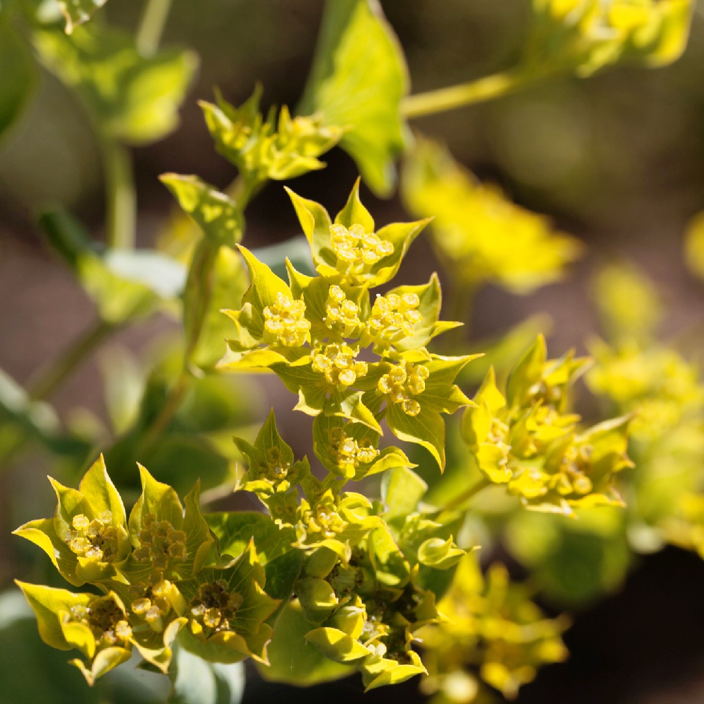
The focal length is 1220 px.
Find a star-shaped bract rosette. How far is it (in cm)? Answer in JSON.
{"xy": [354, 241], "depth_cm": 14.4}
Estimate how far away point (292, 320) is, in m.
0.139
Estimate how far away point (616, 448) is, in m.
0.160
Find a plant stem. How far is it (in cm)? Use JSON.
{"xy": [202, 306], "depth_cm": 16.9}
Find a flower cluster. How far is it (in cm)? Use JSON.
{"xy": [349, 328], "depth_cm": 14.2}
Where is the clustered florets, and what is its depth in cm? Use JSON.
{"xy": [102, 621], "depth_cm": 13.8}
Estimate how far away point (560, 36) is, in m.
0.191
